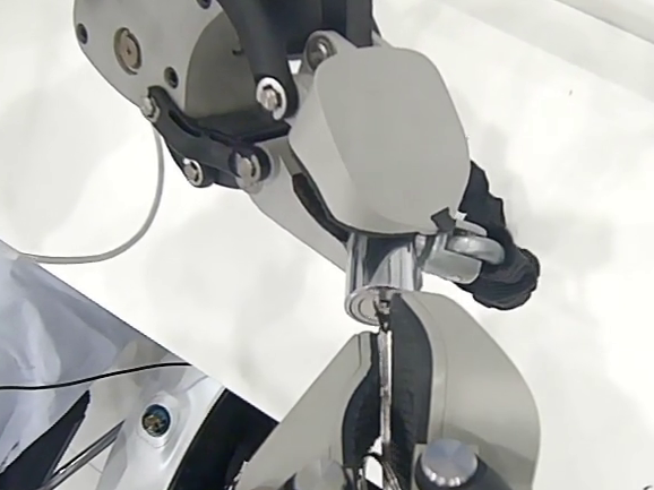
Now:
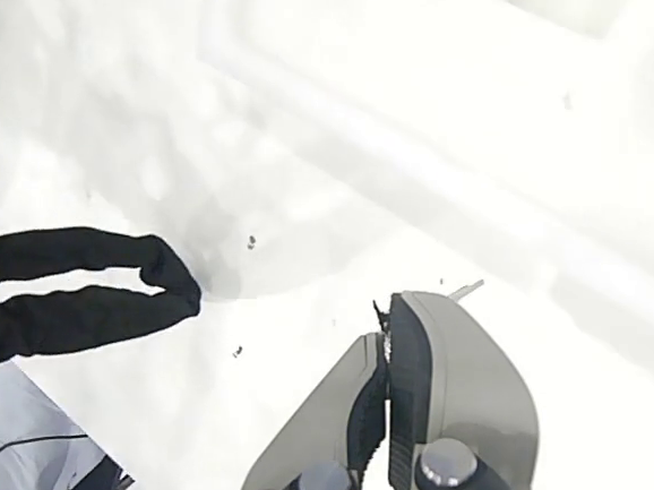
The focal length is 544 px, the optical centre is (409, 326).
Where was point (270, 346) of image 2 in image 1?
hidden
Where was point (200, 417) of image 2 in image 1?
[297, 259]
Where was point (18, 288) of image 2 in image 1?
[70, 159]
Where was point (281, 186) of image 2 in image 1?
[427, 30]
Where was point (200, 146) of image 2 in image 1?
hidden
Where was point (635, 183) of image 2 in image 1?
out of view
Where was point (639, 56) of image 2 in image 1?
out of view
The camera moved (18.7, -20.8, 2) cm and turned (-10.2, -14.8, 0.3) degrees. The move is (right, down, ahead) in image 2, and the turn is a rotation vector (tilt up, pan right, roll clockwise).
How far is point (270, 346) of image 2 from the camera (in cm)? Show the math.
Same point in image 1: hidden, so can't triangulate
Depth ≈ 36.4 cm
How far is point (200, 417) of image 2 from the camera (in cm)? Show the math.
Same point in image 1: (297, 259)
Lens distortion: small
Corrected for the turn = (297, 259) rotated by (10.2, 14.8, -0.3) degrees = (437, 159)
Parallax in y = 159 - 417 = -258 px
Pixels from centre = 159 - 326 = -167 px
Depth = (focal length * move down - pixels from centre * move ahead) / parallax = (544 * (-20.8) - (-167) * 2) / (-258) = (-11315.2 - (-334)) / (-258) = -10981.2 / (-258) = 42.6 cm
